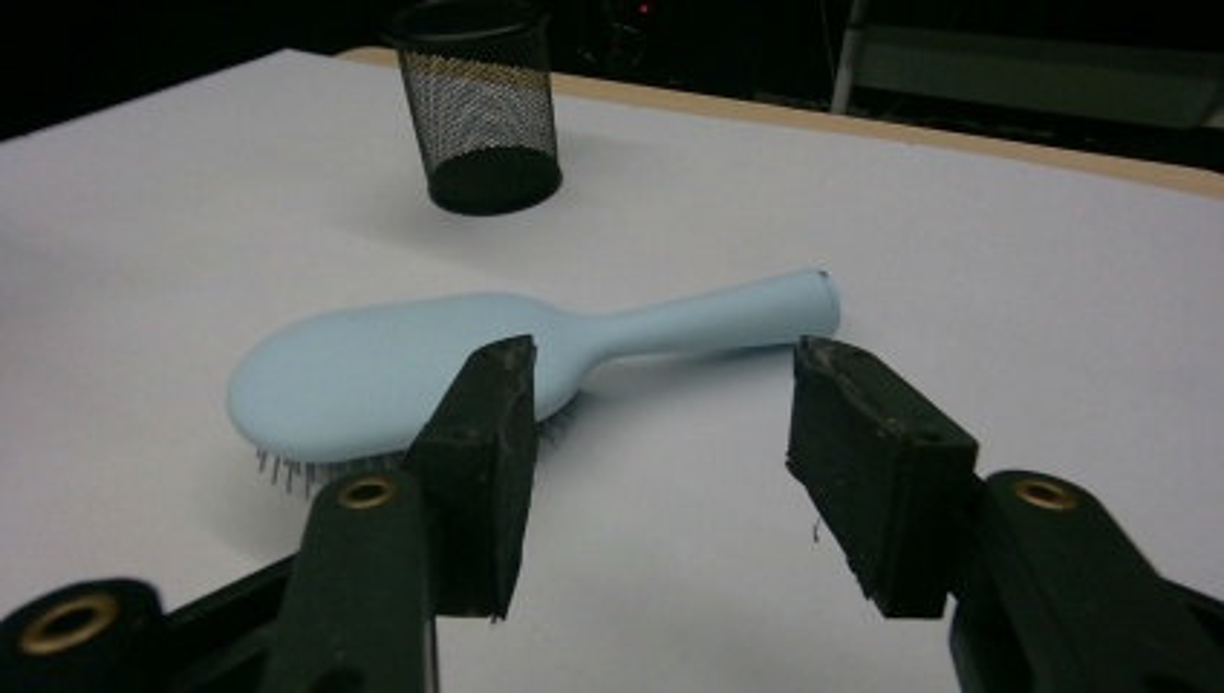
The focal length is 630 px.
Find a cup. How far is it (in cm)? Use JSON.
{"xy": [469, 44], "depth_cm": 30.0}
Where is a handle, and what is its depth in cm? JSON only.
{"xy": [757, 313], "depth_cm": 24.3}
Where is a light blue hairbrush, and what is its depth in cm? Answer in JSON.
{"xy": [339, 388], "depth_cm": 19.6}
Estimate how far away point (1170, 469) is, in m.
0.212
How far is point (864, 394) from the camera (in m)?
0.080
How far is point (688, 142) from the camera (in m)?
0.428
